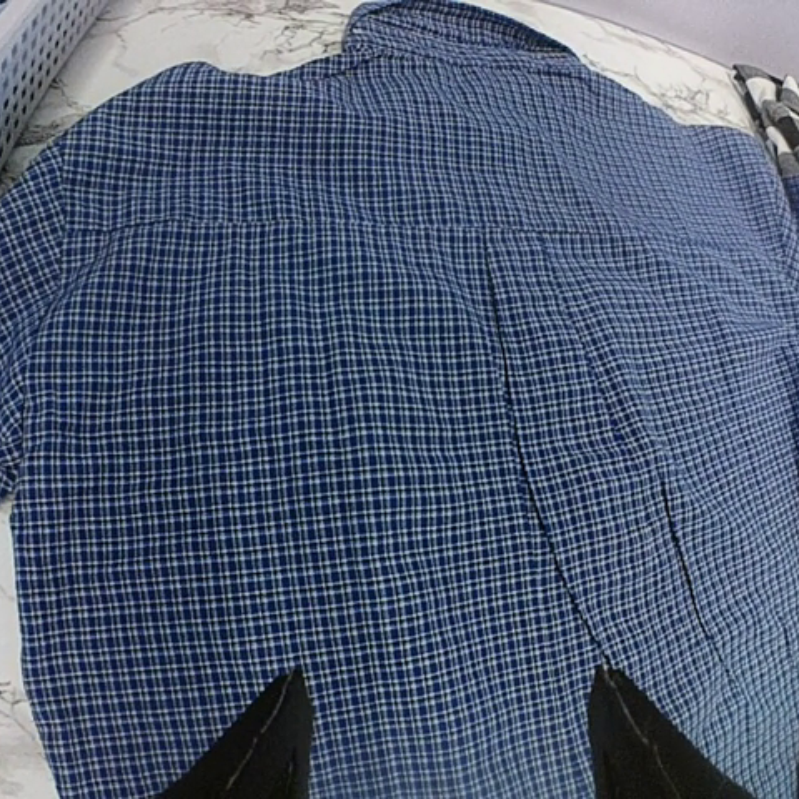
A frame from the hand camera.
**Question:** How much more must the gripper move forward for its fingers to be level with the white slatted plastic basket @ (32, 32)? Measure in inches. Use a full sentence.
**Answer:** The fingertips would draw even with the white slatted plastic basket @ (32, 32) after a forward move of 7.0 in.

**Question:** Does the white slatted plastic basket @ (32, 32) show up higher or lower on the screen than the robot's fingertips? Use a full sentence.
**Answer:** The white slatted plastic basket @ (32, 32) is higher in the photo.

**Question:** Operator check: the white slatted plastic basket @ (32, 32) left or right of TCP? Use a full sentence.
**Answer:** Relative to the end effector, the white slatted plastic basket @ (32, 32) falls on the left.

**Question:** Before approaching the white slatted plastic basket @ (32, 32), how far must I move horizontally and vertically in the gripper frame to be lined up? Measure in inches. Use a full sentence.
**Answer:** Move the gripper 8.0 in to the left and 7.1 in up.

